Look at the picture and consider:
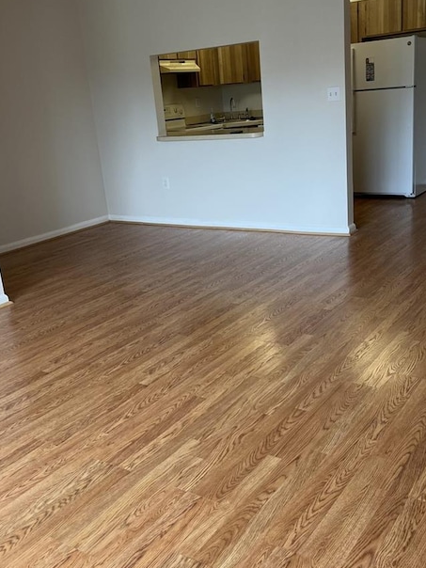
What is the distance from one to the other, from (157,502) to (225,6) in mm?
4451

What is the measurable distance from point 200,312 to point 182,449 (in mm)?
1450

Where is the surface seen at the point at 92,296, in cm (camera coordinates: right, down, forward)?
(-85, 9, 402)

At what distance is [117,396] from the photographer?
2.60 metres

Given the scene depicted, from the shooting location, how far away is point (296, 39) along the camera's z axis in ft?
15.5

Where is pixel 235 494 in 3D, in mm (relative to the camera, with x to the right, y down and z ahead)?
(75, 699, 1880)

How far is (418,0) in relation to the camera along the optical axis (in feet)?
20.2

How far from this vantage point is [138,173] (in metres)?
6.20

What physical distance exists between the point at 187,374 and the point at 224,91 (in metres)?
6.74

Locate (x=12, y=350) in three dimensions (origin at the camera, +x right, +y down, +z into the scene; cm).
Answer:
(-113, 38, 323)

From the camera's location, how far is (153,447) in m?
2.19

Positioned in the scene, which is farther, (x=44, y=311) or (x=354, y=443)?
(x=44, y=311)

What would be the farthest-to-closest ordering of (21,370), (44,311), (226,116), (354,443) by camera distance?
(226,116) → (44,311) → (21,370) → (354,443)

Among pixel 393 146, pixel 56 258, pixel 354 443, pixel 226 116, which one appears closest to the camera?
pixel 354 443

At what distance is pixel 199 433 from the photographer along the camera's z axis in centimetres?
225

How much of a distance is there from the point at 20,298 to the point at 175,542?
2825 mm

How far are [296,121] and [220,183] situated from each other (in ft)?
3.40

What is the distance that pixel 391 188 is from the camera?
20.7ft

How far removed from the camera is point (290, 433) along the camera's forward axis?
2189 millimetres

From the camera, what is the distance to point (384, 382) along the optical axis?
249 cm

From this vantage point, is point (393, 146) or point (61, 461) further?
point (393, 146)

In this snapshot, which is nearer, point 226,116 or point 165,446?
point 165,446

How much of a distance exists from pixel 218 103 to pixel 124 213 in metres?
3.04
